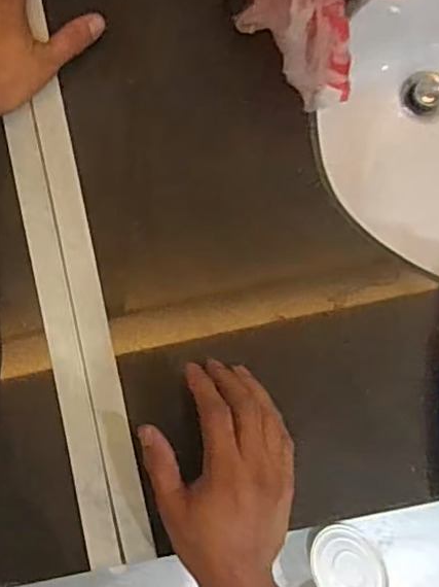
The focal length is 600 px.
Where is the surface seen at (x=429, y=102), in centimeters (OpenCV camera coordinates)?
(22.8, -20.6, 79.6)

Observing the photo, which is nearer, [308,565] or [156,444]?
[156,444]

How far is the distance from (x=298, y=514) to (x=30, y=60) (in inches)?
16.61

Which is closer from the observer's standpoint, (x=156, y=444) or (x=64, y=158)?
(x=156, y=444)

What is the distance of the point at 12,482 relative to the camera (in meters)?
0.662

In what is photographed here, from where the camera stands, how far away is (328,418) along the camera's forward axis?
0.536m

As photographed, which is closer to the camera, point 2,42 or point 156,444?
point 156,444

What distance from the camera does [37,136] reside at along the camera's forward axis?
50.8cm

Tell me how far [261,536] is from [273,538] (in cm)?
1.9

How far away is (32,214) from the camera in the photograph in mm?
492

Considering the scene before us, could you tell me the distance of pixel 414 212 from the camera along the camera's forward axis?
2.452 ft

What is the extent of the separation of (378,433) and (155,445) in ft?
0.638

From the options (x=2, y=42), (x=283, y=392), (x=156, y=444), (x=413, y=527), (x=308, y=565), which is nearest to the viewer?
(x=156, y=444)

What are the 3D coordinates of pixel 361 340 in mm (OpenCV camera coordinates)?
(115, 44, 543)

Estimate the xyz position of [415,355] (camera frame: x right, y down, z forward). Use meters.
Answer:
(0.152, 0.055, 0.521)

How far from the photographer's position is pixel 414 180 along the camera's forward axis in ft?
2.498

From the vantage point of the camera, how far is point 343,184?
71.3 cm

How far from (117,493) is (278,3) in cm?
38.8

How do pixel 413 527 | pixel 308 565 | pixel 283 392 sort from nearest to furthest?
pixel 283 392, pixel 308 565, pixel 413 527

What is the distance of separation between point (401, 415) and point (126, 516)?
0.771ft

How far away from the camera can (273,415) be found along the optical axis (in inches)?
17.82

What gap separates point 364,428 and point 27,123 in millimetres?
377

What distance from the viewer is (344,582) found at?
3.912 feet
